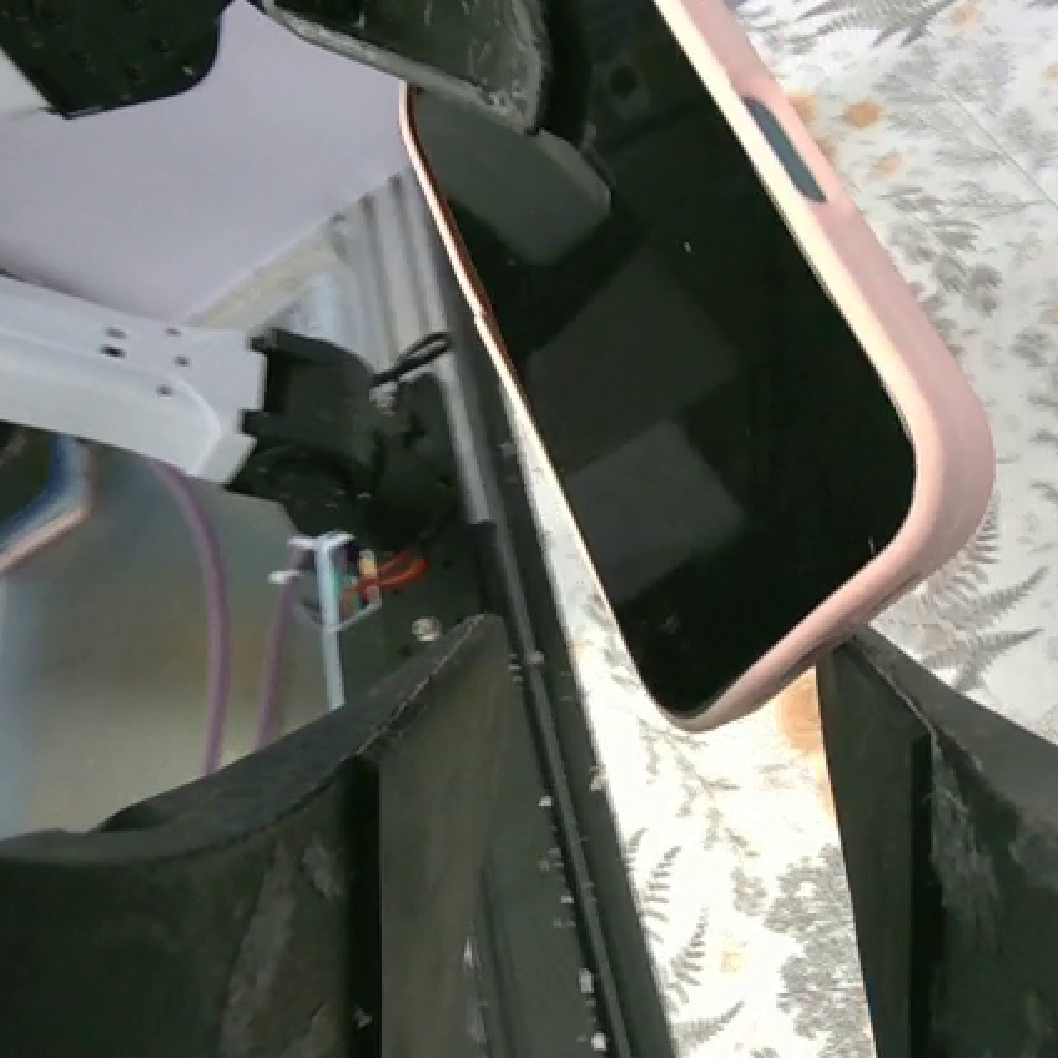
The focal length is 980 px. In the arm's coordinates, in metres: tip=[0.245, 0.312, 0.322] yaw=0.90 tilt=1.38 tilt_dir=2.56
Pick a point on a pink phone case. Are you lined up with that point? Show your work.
Pink phone case: at (919, 417)
Going straight down, the gripper lands at: (654, 641)
Offset right in the image ≈ 0.049 m
Offset up in the image ≈ 0.004 m
Image right, in the arm's axes = (cos(yaw), sin(yaw)) = (cos(0.90), sin(0.90)) = (0.622, 0.783)
Image up, in the arm's axes = (-sin(yaw), cos(yaw)) = (-0.783, 0.622)
Move = offset right * image right + offset up * image up = 0.049 * (0.622, 0.783) + 0.004 * (-0.783, 0.622) = (0.027, 0.041) m
Goal = tip + move = (0.245, 0.312) + (0.027, 0.041) = (0.272, 0.353) m
Distance to move = sqrt(0.027^2 + 0.041^2) = 0.049 m
Lined up (within 0.02 m)? 0.049 >= 0.02, so no
